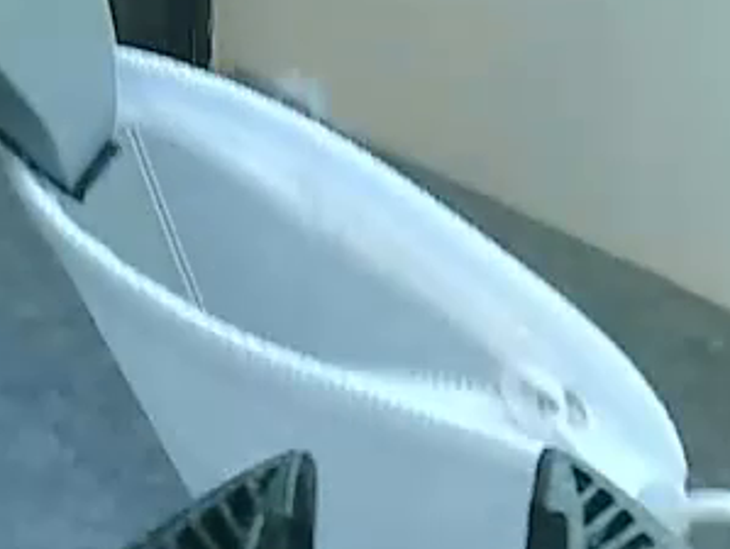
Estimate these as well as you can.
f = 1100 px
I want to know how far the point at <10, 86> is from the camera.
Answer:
Approx. 171 mm
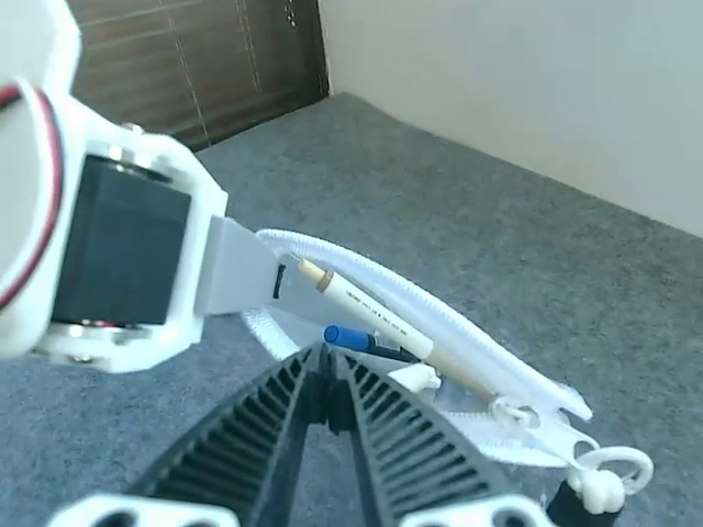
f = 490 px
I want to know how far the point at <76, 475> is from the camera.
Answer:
Approx. 310 mm
